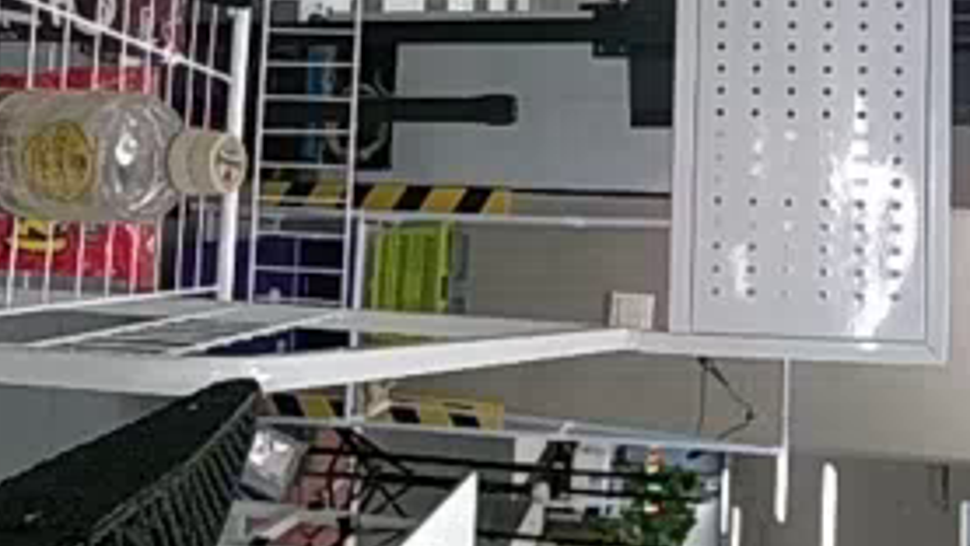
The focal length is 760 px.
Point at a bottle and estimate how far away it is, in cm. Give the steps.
Location: (89, 155)
Opposite edges: (96, 92), (96, 222)
Apparent size = 222 − 92 = 130 px
Real size ≈ 6.0 cm
Distance from the camera = focal length × real size / apparent size = 760 × 6.0 / 130 = 35.1 cm
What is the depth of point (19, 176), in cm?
33.9
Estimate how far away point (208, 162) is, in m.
0.345
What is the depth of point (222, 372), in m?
0.321
